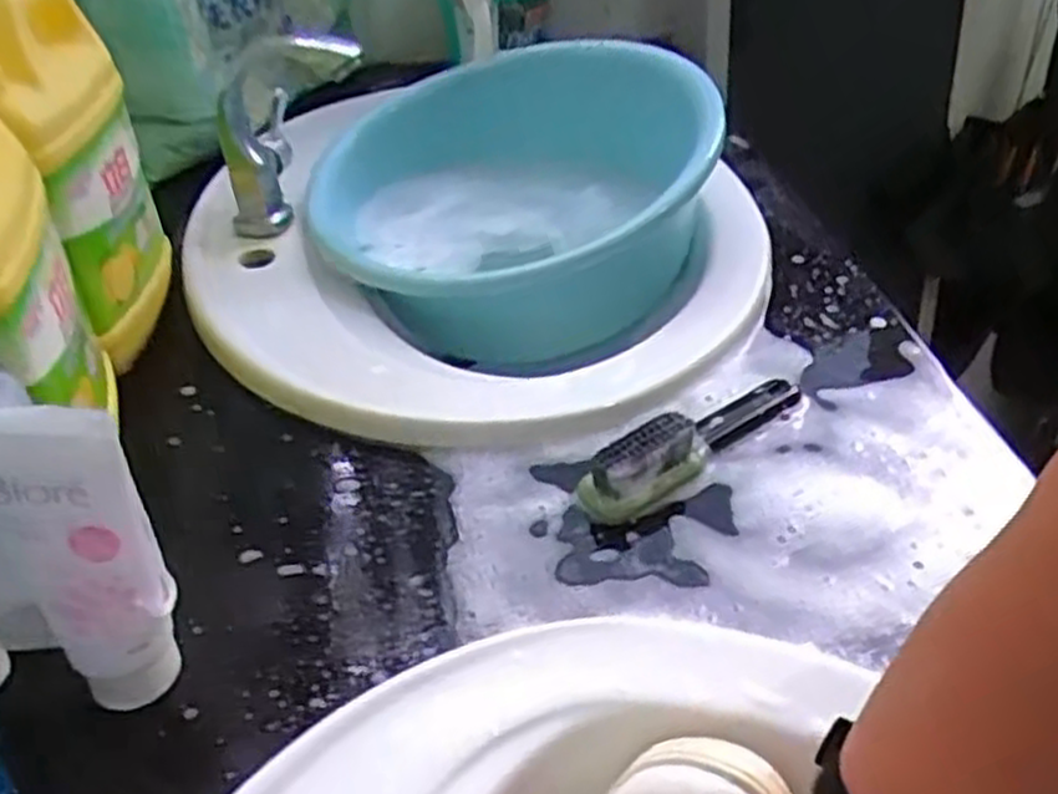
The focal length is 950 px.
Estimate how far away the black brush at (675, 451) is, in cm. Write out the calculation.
Opposite edges: (590, 516), (783, 378)
Real size across the view ~ 14.1 cm
Size in the image = sqrt((783 - 590)**2 + (516 - 378)**2) = 237 px
Distance = focal length * real size / size in the image = 950 * 14.1 / 237 = 56.5 cm
